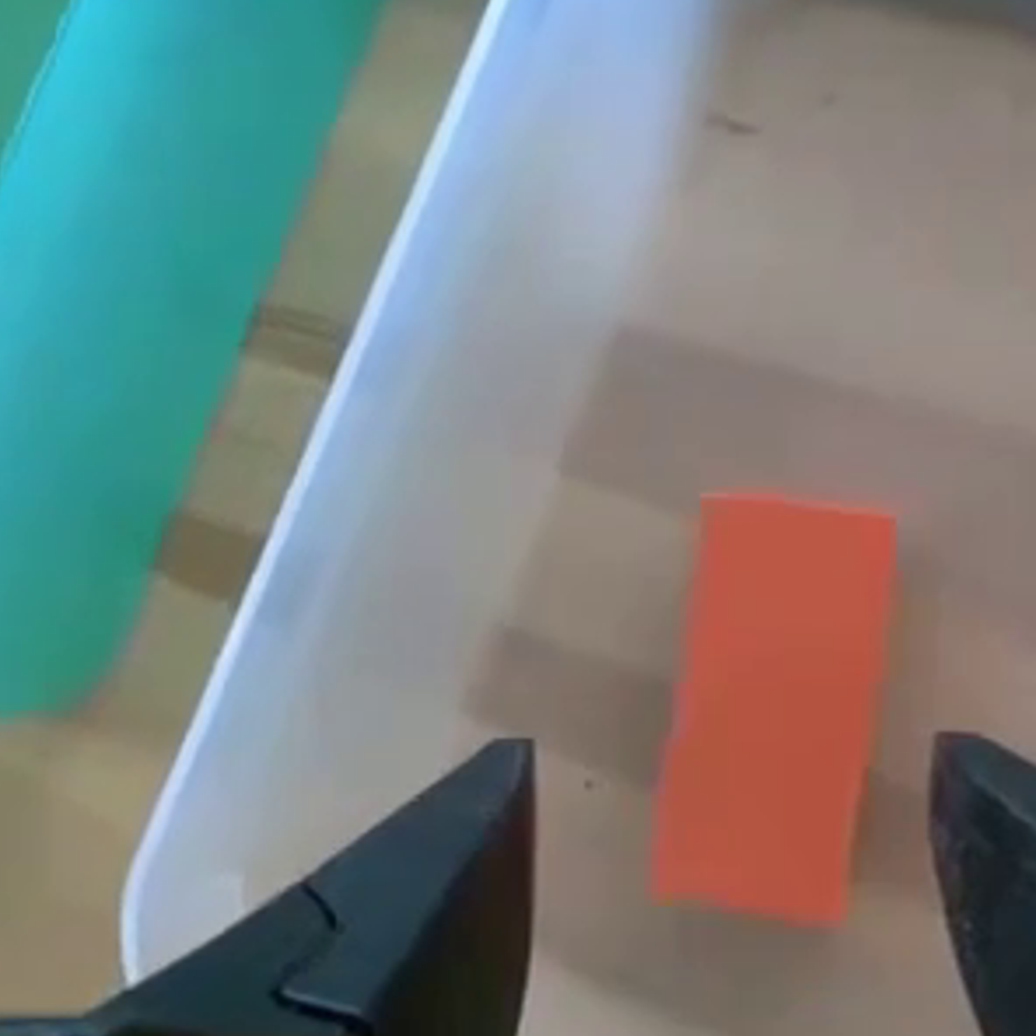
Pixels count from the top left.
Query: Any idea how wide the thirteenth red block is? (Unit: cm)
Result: 3.0cm
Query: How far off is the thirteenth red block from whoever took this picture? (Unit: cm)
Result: 16.9cm
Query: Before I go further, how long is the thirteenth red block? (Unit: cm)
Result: 6.1cm
